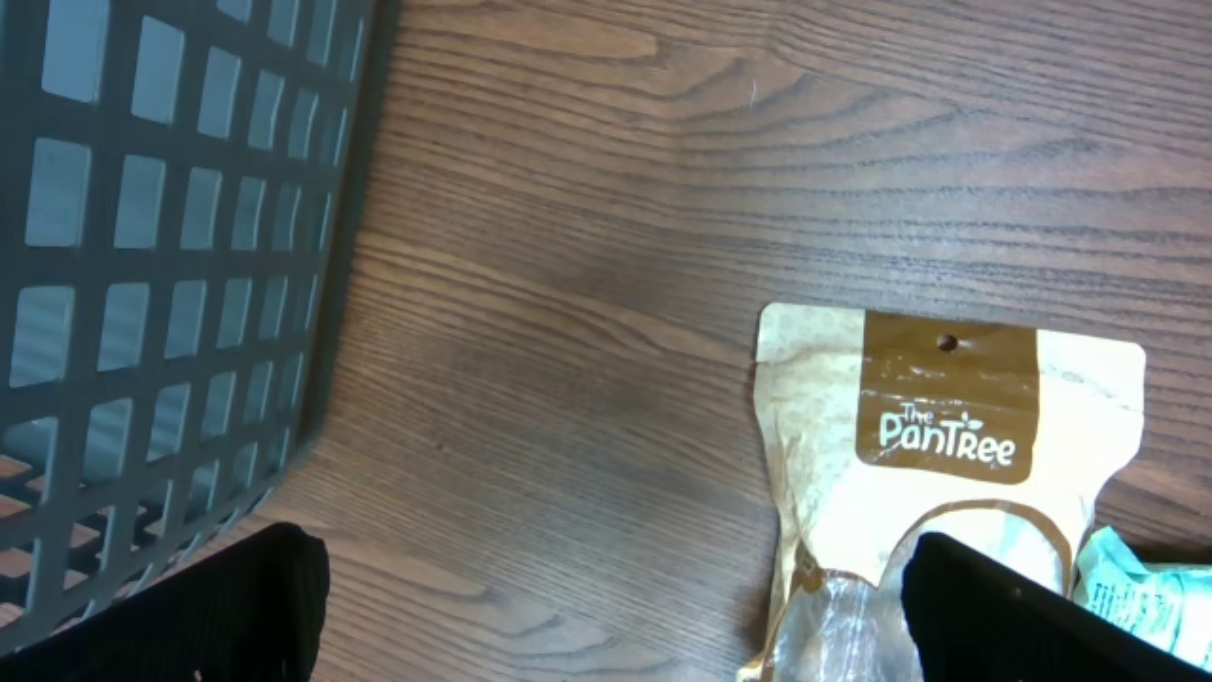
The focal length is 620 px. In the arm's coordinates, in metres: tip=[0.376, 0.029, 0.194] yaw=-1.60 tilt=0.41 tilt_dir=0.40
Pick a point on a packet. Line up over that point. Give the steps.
Packet: at (953, 427)
Going straight down, the gripper lands at: (683, 379)
Offset right in the picture ≈ 0.110 m
Offset up in the picture ≈ -0.012 m
Picture right, in the arm's axes = (cos(yaw), sin(yaw)) = (cos(-1.60), sin(-1.60)) = (-0.029, -1.000)
Picture up, in the arm's axes = (-sin(yaw), cos(yaw)) = (1.000, -0.029)
Move = offset right × picture right + offset up × picture up = 0.110 × (-0.029, -1.000) + (-0.012) × (1.000, -0.029) = (-0.015, -0.110) m
Target = tip + move = (0.376, 0.029) + (-0.015, -0.110) = (0.361, -0.081) m
Length of the move = √((-0.015)² + (-0.110)²) = 0.111 m
Lined up before the move (within 0.02 m)? 0.111 ≥ 0.02, so no
